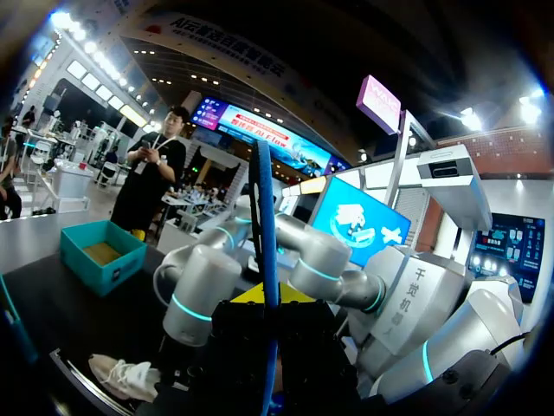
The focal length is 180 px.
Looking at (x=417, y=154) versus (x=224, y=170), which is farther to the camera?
(x=224, y=170)

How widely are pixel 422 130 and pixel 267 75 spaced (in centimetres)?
447.5

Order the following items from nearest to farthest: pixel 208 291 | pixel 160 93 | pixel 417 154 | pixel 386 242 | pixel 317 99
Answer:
1. pixel 208 291
2. pixel 386 242
3. pixel 417 154
4. pixel 317 99
5. pixel 160 93

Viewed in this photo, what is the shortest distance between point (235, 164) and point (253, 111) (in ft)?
7.35

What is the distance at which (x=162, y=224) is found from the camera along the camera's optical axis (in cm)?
288.5

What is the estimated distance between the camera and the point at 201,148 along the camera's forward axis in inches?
262.58

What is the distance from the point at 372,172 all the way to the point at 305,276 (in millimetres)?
3737

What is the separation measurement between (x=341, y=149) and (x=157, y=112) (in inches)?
288.70

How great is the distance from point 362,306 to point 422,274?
231mm

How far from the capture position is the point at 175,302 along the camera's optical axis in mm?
256

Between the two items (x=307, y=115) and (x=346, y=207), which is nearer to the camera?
(x=346, y=207)

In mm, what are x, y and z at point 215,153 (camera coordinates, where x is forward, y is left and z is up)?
(6757, 2404, 2320)

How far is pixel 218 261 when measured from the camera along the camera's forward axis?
282 mm

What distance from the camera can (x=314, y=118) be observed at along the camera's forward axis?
4.96 meters

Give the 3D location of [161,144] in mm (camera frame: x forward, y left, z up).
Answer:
(1217, 936, 557)

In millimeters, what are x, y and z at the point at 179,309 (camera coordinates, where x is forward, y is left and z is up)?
(246, 162, -164)

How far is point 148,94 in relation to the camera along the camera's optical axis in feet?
15.87

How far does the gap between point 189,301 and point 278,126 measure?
712.4 centimetres

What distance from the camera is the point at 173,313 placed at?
24.8cm

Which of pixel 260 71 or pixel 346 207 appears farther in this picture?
pixel 260 71

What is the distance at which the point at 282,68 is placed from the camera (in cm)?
434.9

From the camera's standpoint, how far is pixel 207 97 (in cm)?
614.7

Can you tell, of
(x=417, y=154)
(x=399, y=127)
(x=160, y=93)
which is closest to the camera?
(x=399, y=127)
